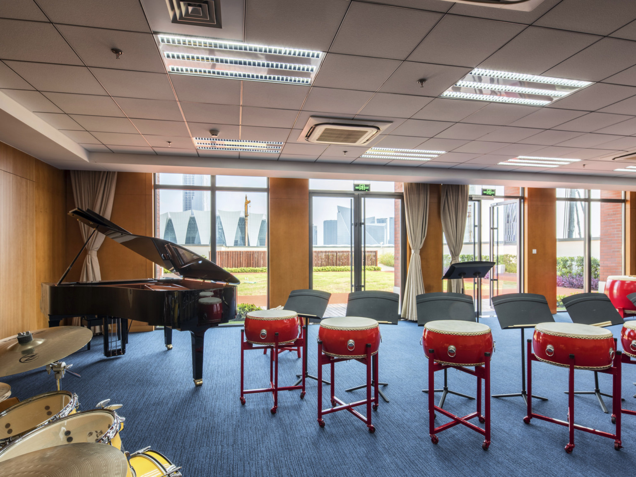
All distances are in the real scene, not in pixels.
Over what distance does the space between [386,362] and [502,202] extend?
16.2ft

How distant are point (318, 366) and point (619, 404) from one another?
6.77 ft

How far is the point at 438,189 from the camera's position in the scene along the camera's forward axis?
7.01 meters

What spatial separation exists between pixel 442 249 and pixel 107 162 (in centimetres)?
604

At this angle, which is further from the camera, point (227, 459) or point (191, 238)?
point (191, 238)

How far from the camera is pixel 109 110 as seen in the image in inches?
133

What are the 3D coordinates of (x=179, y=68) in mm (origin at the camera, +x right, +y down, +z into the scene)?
(-1070, -1316, 2676)

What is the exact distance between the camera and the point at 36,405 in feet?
5.32

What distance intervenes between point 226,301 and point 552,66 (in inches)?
135

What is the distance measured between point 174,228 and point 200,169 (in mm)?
1453

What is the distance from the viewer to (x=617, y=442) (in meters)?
2.33

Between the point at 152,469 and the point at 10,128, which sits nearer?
the point at 152,469

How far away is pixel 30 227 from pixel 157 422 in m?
3.58

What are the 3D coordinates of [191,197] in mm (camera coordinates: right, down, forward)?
(-2273, -733, 6227)

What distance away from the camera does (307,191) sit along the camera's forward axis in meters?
6.49

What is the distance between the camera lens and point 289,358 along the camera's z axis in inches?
173

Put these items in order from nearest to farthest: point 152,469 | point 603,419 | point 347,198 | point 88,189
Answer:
point 152,469 → point 603,419 → point 88,189 → point 347,198

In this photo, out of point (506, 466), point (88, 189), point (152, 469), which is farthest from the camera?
point (88, 189)

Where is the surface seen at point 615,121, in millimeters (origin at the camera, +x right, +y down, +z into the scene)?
(3217, -1262, 3752)

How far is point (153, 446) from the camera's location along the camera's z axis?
2.41 metres

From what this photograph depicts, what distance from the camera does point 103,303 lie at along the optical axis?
3.70 meters

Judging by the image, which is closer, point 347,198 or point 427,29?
point 427,29

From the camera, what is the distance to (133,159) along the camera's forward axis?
4.94 m
